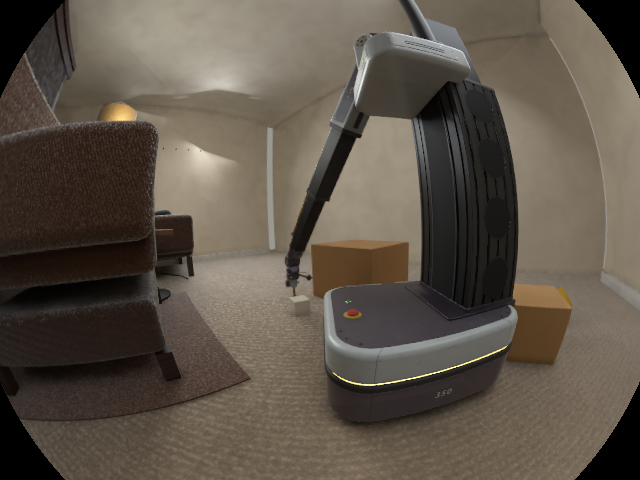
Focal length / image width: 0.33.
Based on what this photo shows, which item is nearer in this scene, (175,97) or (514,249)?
(514,249)

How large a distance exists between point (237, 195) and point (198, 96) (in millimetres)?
1900

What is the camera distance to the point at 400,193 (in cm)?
227.9

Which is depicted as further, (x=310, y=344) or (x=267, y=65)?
(x=267, y=65)

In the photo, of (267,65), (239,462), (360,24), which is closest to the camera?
(239,462)

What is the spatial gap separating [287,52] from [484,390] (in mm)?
3235

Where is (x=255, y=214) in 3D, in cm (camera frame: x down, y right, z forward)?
(-47.4, -119.9, 377.9)

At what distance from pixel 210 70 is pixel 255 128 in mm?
1757

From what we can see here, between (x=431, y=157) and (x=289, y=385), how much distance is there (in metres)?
0.855

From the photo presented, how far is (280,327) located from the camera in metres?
0.965

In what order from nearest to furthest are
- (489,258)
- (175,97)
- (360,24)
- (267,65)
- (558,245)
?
(489,258) → (558,245) → (360,24) → (267,65) → (175,97)

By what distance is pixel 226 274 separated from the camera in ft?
6.989

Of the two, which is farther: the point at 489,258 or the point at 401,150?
the point at 401,150

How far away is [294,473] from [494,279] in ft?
2.190

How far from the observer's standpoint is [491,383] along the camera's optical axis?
0.352 m

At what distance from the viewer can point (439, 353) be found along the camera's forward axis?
34.1 cm

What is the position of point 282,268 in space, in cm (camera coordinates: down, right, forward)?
(33.2, -43.7, 241.7)

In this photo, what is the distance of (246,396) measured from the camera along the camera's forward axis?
0.482m

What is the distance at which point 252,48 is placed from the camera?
5.494ft

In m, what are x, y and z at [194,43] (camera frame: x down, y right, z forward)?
(-2.217, -1.416, 1.322)

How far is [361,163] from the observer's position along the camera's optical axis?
2616mm

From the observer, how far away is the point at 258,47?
1.676 metres

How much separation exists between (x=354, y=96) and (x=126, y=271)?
2.875ft
